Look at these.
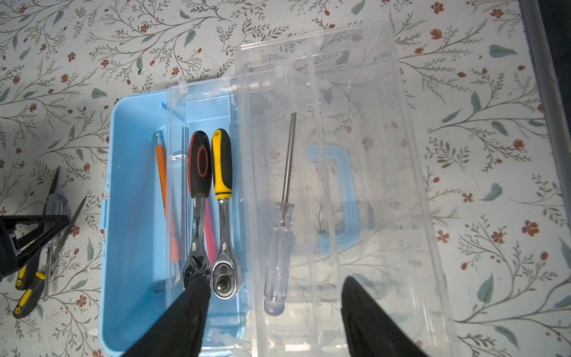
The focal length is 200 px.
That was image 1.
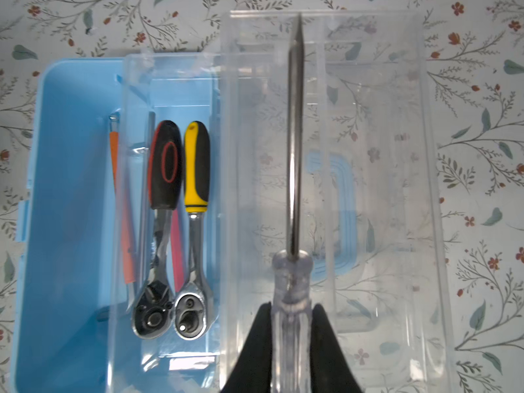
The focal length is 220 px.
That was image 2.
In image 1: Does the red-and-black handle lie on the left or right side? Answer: Left.
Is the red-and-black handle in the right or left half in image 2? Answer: Left.
